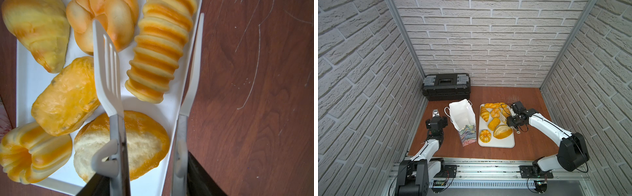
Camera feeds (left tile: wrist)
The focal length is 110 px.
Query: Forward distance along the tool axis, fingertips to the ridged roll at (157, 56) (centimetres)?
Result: Around 7.1 centimetres to go.
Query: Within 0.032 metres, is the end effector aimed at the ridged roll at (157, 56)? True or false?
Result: false
